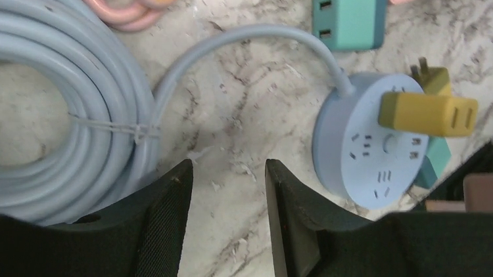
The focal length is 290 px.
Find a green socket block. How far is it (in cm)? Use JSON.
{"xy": [350, 6], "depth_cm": 17.9}
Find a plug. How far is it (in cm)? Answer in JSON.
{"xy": [432, 115], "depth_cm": 17.4}
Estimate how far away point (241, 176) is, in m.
0.194
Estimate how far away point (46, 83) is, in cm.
13.2
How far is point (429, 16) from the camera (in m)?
0.263
